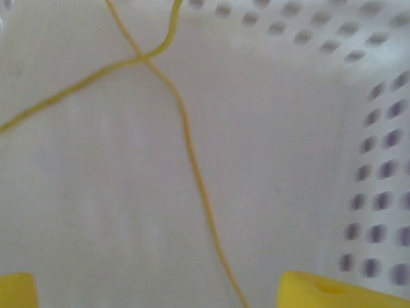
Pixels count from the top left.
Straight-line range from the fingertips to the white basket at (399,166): 13 centimeters.
